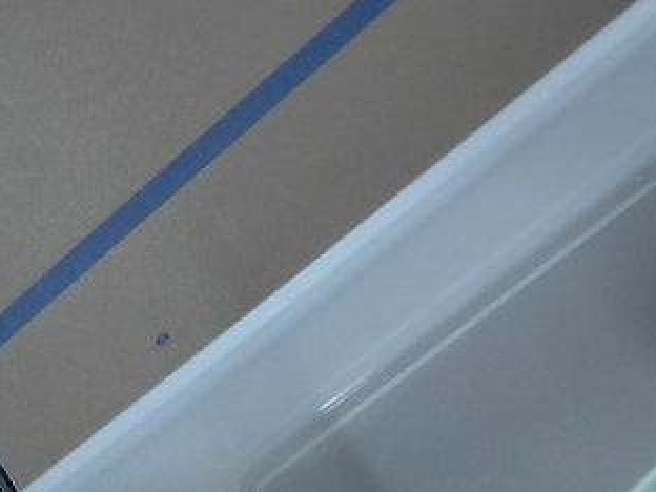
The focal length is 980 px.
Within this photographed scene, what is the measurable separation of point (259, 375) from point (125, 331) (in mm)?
115

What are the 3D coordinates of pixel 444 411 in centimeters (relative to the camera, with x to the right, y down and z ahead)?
(3.7, 5.2, 30.8)

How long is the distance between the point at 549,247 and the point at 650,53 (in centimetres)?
9.5

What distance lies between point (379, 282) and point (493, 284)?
0.227 feet

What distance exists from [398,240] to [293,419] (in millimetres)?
121

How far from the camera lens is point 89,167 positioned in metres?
0.370

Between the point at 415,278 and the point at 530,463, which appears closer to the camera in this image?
the point at 415,278

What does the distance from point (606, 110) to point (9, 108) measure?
0.791 feet

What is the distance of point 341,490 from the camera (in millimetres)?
320

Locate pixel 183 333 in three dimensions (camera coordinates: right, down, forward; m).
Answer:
(-0.049, 0.030, 0.350)

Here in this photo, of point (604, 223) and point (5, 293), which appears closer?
point (604, 223)

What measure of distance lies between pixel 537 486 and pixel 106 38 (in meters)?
0.221

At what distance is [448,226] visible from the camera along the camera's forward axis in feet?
0.779

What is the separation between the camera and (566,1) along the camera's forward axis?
30.5cm

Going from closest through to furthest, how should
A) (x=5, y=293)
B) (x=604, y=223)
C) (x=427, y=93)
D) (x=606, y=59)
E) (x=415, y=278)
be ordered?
(x=606, y=59) → (x=415, y=278) → (x=604, y=223) → (x=427, y=93) → (x=5, y=293)

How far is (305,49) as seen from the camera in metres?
0.339

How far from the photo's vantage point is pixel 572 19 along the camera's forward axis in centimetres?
30.3

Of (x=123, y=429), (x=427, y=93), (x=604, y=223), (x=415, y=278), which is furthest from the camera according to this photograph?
(x=427, y=93)

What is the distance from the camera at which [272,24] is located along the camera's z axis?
346 millimetres

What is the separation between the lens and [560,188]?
279 millimetres

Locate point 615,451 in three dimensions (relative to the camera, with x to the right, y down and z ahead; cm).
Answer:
(8.6, 6.2, 28.6)

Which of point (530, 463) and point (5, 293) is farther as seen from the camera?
point (5, 293)

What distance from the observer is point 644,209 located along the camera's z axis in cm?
28.8
